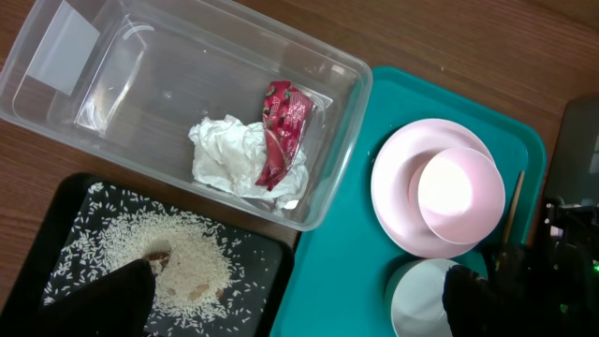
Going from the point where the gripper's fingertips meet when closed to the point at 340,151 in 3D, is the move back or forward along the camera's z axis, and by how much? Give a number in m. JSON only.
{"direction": "forward", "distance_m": 0.256}

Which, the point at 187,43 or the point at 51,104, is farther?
the point at 187,43

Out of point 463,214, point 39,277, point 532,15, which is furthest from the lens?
point 532,15

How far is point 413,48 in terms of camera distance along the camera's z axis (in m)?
0.44

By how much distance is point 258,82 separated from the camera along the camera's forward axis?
1.286 ft

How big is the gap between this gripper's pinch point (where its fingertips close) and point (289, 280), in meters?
0.31

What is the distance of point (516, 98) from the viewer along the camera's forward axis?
0.46m

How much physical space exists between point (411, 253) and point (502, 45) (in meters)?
0.35

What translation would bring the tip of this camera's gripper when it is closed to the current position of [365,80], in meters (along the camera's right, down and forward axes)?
(0.067, -0.125, 0.216)

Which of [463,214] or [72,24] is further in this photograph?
[463,214]

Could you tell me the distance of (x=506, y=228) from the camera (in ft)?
1.42

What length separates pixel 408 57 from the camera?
0.43 m

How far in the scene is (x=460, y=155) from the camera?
0.40 m

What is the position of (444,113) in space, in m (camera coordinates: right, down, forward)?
(0.206, -0.080, 0.434)

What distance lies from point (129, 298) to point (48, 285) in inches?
14.72

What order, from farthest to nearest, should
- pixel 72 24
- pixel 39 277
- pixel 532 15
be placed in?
pixel 532 15, pixel 39 277, pixel 72 24

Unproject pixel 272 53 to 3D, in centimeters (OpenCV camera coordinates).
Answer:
(-3.3, -14.0, 36.7)

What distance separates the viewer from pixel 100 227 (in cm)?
35.8

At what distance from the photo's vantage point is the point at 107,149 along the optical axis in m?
0.36

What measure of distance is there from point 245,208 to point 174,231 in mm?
107

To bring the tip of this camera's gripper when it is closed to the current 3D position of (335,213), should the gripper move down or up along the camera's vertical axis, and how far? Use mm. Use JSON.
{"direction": "down", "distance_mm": 25}

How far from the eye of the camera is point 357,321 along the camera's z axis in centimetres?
39.5

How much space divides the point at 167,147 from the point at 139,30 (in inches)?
5.92

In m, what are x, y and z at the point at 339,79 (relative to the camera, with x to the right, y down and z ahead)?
(0.046, -0.106, 0.358)

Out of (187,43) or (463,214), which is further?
(463,214)

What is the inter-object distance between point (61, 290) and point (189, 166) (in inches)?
7.99

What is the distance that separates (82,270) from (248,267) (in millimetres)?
192
